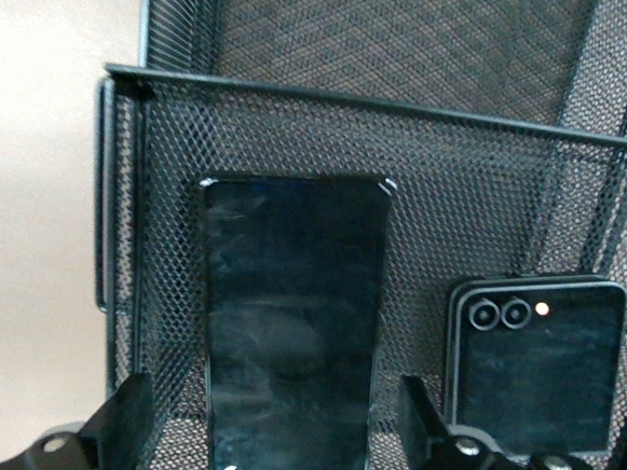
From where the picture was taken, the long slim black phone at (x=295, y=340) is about 7 inches away.
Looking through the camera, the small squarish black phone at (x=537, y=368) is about 7 inches away.
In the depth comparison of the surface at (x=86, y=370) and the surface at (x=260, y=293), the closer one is the surface at (x=260, y=293).
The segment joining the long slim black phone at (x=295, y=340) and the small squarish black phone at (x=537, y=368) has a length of 4 inches.
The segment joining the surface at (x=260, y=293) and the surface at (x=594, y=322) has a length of 6 inches.
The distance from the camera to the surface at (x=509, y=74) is 11 inches.
